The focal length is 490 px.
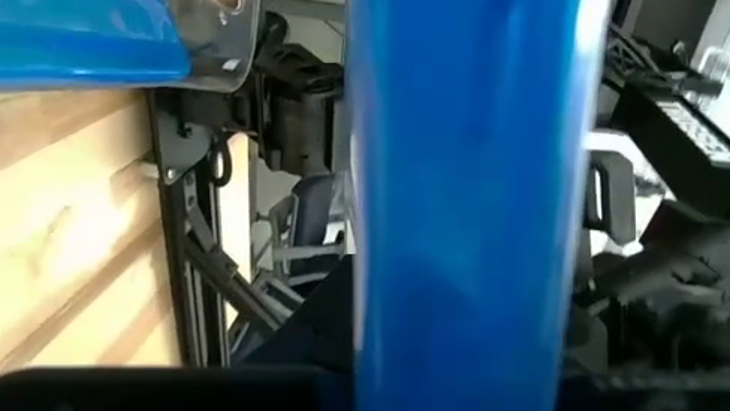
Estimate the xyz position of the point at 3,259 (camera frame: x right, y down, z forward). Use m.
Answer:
(-0.208, 0.031, 0.267)

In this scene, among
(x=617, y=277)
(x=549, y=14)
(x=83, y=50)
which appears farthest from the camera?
(x=617, y=277)

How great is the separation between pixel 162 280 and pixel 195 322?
0.067 metres

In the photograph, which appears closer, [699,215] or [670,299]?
[670,299]

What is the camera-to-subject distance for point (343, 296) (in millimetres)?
81

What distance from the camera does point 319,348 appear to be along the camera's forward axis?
64mm

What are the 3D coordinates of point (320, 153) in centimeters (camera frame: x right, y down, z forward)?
(-3.3, -3.9, 35.7)

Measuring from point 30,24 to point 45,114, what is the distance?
0.517ft

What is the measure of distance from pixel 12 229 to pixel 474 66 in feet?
1.018

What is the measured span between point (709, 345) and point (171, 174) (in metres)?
0.346

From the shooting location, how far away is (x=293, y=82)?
339 mm

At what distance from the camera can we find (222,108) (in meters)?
0.365

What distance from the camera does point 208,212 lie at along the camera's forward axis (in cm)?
47.2

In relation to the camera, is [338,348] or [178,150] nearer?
[338,348]

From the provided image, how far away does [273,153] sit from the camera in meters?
0.365

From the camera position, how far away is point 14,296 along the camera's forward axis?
279 mm

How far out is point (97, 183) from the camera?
334 millimetres

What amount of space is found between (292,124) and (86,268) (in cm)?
18.1

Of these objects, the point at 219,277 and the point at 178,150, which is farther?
the point at 219,277

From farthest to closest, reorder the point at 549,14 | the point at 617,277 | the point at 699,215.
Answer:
the point at 699,215 → the point at 617,277 → the point at 549,14

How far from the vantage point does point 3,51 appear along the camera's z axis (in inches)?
5.28

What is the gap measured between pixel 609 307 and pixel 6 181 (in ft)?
1.006

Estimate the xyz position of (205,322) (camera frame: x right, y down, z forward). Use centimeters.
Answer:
(-16.9, 12.3, 50.7)
